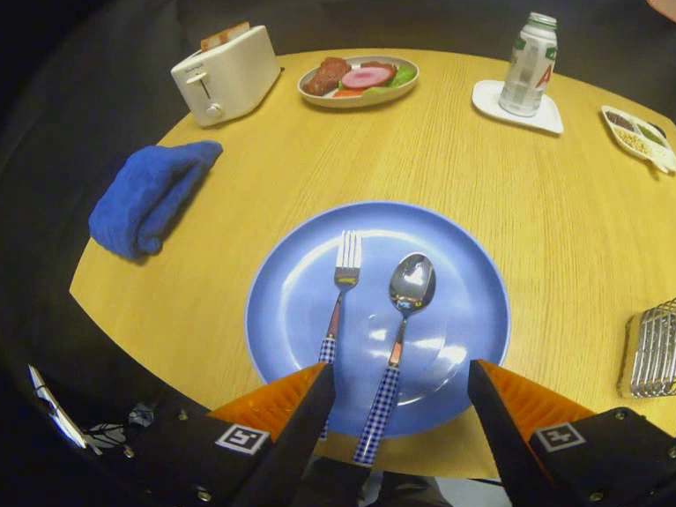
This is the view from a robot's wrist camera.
Camera-wise, the surface at (203, 267) or the blue plate at (469, 279), which is closer? Reply in plain English.
That's the blue plate at (469, 279).

In this picture, how far from the camera is the spoon at (398, 340)? Report lengths in meters. No need to be exact. Reply in plain English.
About 0.20 m from the camera.

Give me the depth of the surface at (617, 324). Report lengths in meters. No need to be exact. Reply in plain English.
The depth is 0.16 m.

Compared with the surface at (560, 131), is the surface at (566, 365) closer to the camera?
Yes.

how about the surface at (219, 310), is it farther than 0.1 m from the camera
Yes.

Distance of the surface at (593, 384) from the lens? Report lengths in meters. No need to be exact. Reply in plain English.
I'd estimate 0.14 m.

In this picture, how far from the camera is the surface at (494, 304)? Report lengths in meters. No need to be exact. Reply in plain English.
About 0.19 m.

What's the spatial distance between the spoon at (398, 340) and the blue plate at (469, 279)? Report lengths in meters. No need to be exact. Reply in plain English.
roughly 0.08 m

